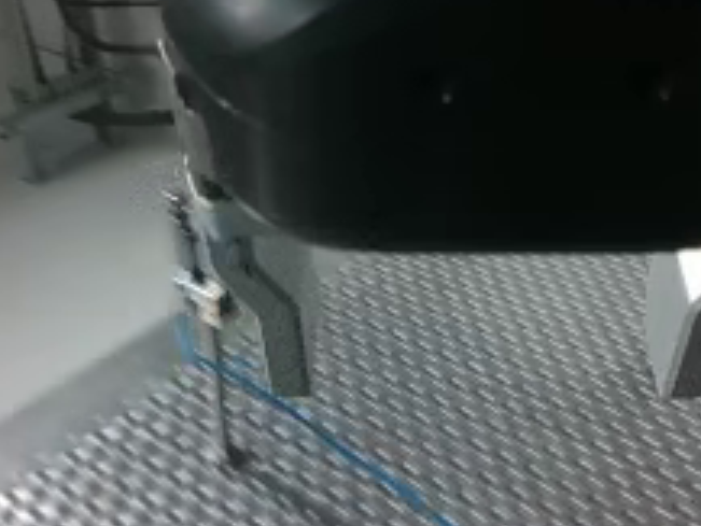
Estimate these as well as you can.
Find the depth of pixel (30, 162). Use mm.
2296 millimeters
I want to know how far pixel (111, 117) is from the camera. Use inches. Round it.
93 inches
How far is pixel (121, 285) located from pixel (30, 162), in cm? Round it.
51 centimeters
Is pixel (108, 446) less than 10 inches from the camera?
No
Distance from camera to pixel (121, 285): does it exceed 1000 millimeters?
Yes
